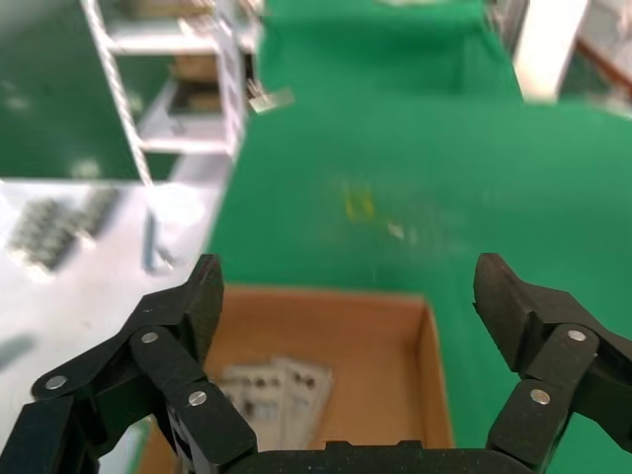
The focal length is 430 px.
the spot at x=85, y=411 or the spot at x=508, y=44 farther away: the spot at x=508, y=44
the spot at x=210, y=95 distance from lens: 1.65 metres
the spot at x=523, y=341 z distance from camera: 0.13 metres
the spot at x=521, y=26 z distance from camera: 1.55 metres
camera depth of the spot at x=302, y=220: 0.47 metres
